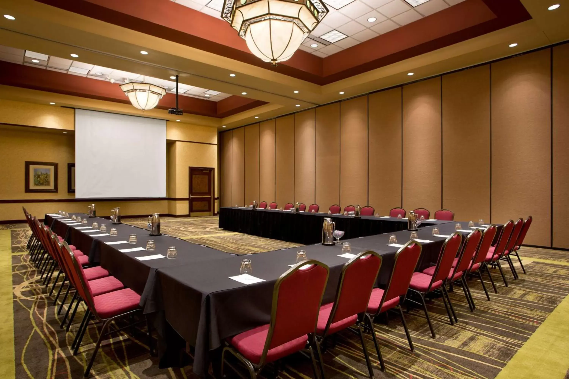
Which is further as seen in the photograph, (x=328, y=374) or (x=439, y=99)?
(x=439, y=99)

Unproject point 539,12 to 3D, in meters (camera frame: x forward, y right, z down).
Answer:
(5.07, 3.92, -2.72)

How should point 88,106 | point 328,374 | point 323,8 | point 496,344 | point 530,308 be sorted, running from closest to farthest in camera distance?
point 328,374 → point 496,344 → point 530,308 → point 323,8 → point 88,106

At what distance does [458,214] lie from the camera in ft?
24.4

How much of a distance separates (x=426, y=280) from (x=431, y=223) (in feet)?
9.82

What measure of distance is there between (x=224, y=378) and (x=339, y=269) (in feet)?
3.62

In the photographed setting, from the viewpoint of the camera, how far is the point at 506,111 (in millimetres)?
6801

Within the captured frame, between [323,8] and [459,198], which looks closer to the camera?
[323,8]

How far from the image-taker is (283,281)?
64.0 inches

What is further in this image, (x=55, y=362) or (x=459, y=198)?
(x=459, y=198)

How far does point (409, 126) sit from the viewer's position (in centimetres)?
832

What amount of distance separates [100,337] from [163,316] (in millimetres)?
419

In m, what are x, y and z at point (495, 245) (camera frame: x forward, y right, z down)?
(4.64, 2.97, 0.79)

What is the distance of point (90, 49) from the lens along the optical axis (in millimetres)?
6336

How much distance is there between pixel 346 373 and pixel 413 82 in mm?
7676

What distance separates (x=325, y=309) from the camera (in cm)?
234

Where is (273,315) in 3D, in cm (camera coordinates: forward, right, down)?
(164, -6, 63)

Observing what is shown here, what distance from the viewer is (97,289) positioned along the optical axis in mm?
2875

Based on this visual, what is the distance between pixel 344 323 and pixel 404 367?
26.0 inches

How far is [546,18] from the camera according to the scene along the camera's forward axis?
5254 mm

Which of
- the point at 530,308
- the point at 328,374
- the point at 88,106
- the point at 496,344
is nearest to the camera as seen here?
the point at 328,374

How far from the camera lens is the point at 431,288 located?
290 centimetres

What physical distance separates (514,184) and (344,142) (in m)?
4.48
